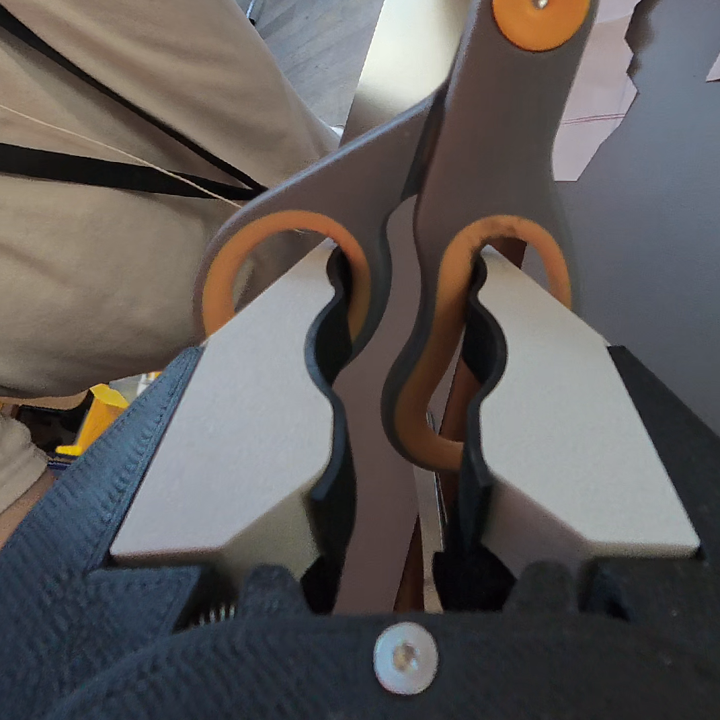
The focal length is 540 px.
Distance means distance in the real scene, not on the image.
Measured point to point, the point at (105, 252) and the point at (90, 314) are 1.5 inches apart.
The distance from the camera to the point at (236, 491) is 3.0 inches.
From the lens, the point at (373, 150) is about 4.1 inches away.
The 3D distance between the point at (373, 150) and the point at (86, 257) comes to 11.0 inches.
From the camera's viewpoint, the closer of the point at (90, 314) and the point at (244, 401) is the point at (244, 401).
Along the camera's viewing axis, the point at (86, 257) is 13.0 inches out.
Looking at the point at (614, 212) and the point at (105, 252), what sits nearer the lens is the point at (614, 212).
